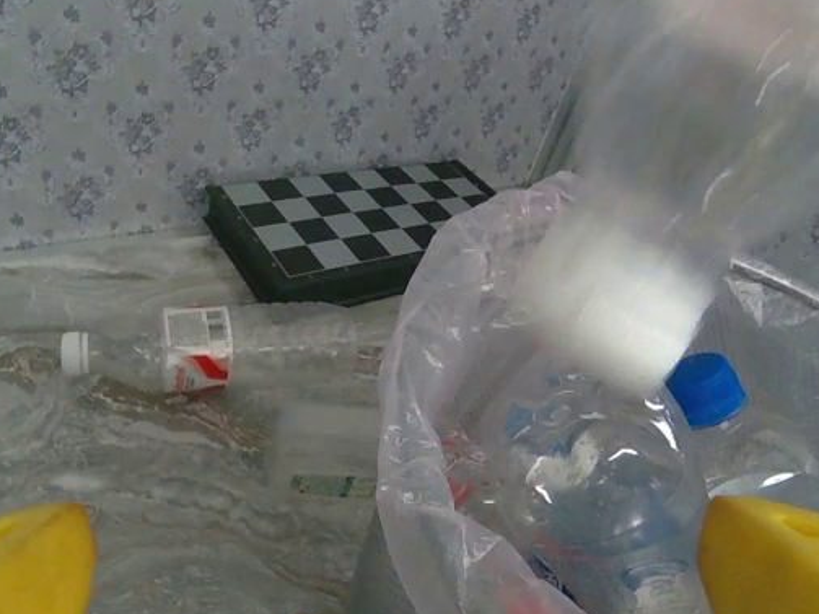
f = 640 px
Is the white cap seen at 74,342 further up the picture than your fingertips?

yes

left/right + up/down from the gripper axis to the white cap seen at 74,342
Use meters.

left by 0.232 m; down by 0.160 m

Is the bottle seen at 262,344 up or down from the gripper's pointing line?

down

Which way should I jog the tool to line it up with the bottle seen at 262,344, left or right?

left

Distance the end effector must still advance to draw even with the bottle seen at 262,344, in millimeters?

368 mm

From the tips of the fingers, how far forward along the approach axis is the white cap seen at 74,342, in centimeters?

33.4 cm

